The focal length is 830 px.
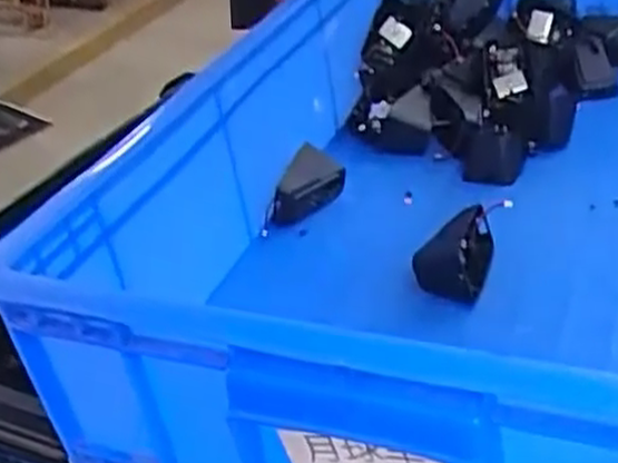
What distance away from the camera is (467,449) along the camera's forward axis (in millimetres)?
312

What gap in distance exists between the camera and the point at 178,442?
42.3 centimetres

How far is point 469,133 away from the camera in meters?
0.683

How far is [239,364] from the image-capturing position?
1.124 ft

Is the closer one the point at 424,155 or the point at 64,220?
the point at 64,220

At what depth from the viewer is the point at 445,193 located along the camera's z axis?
2.173ft

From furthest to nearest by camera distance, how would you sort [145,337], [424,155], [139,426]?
[424,155] → [139,426] → [145,337]

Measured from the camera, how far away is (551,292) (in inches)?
24.96

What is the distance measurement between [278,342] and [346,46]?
536mm

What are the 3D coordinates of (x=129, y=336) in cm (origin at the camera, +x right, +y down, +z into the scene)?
(-8.1, 4.8, 37.7)

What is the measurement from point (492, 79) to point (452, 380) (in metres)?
0.503

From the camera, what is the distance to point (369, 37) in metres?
0.807

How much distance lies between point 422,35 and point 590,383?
0.588m

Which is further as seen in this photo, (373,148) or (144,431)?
(373,148)

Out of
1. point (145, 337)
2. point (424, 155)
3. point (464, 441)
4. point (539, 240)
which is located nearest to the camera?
point (464, 441)

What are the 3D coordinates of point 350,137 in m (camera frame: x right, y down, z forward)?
(0.036, -0.082, 0.723)

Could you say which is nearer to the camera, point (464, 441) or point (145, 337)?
point (464, 441)

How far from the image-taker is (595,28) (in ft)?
2.656

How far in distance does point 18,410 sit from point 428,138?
0.404 meters

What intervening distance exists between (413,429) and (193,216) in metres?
0.329

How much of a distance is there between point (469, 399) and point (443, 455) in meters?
0.031

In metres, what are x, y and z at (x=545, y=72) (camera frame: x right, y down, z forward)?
(0.215, -0.145, 0.749)

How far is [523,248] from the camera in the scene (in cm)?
63.0
